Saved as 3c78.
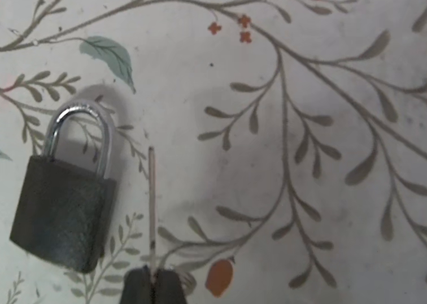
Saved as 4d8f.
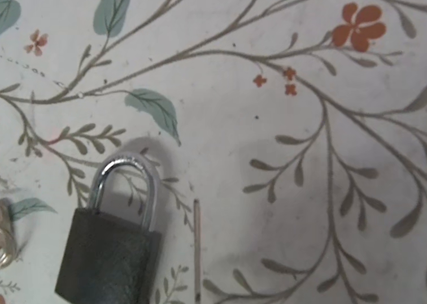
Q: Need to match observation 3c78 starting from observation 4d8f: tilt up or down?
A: down
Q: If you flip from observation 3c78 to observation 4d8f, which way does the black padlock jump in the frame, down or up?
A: down
